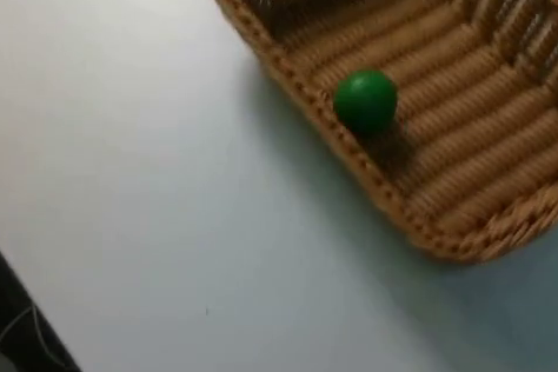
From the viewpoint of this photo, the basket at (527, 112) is 0.50 metres away.
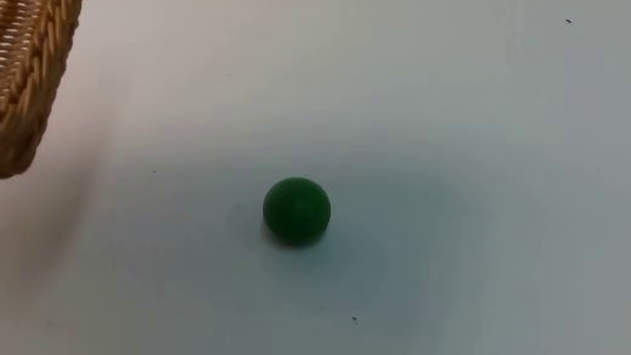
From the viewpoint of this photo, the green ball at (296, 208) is 0.47 metres away.
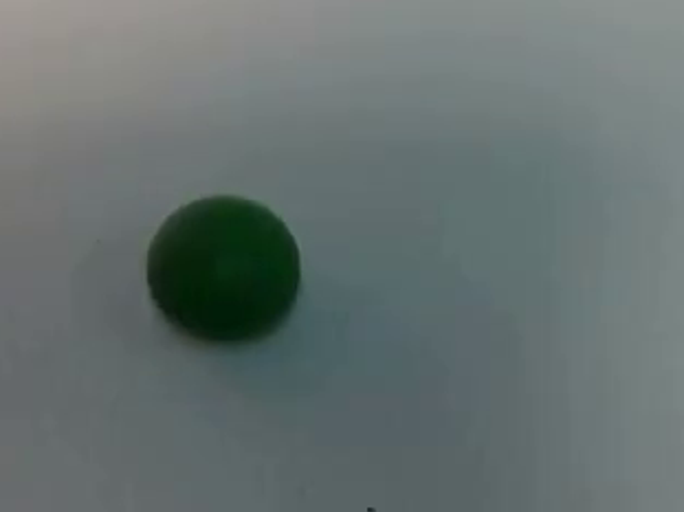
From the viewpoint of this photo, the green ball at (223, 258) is 0.39 metres away.
